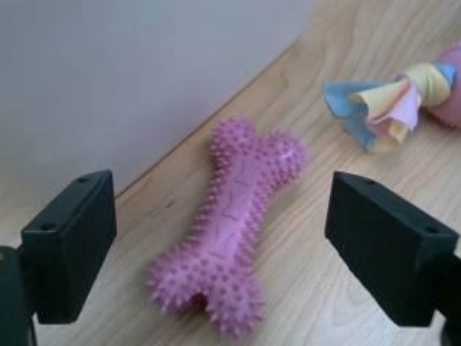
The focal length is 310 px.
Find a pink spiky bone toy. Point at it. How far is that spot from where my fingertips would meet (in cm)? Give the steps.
Where the fingertips would meet: pixel (218, 194), depth: about 11.4 cm
Pink spiky bone toy: pixel (203, 270), depth: about 14.4 cm
Ahead = object depth - fingertip depth = 14.4 - 11.4 = 3.0 cm
Right of the fingertips: about -0.4 cm
Down from the fingertips: about 3.7 cm
Straight-line distance = sqrt(ahead^2 + right^2 + down^2) = sqrt(3.0^2 + (-0.4)^2 + 3.7^2) = 4.8 cm
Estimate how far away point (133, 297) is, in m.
0.166
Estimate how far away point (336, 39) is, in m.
0.258
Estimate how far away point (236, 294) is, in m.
0.142
